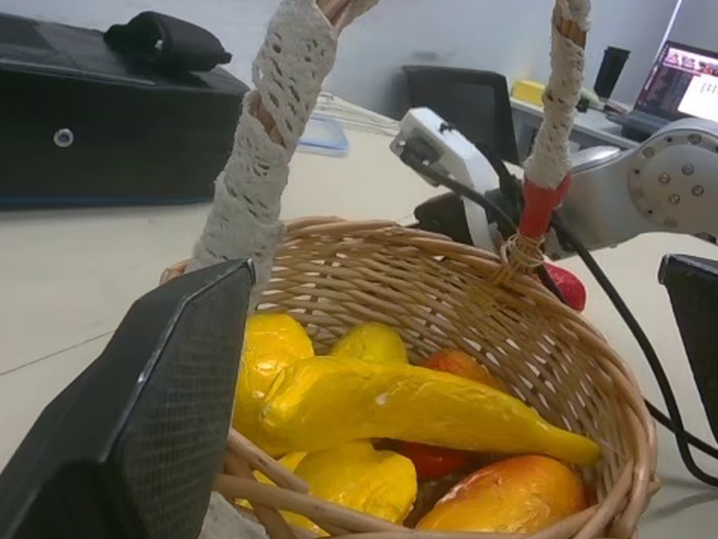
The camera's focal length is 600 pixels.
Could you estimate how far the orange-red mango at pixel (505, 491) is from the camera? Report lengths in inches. about 8.4 in
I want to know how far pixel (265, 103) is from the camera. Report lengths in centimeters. about 13.4 cm
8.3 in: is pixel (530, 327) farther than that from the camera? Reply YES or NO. YES
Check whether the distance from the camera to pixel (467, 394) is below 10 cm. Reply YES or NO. NO
